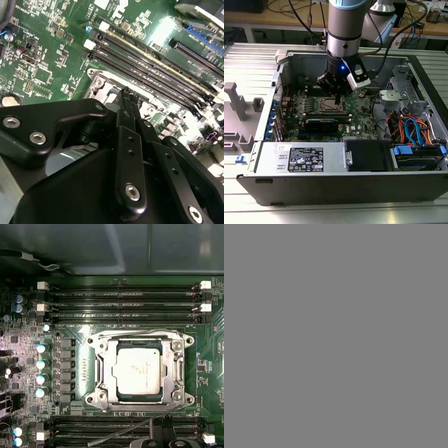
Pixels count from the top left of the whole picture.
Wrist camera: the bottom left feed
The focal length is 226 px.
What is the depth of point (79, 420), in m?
0.209
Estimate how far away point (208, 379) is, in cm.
21.3
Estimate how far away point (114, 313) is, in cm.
21.6
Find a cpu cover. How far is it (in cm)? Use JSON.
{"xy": [105, 366], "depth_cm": 20.9}
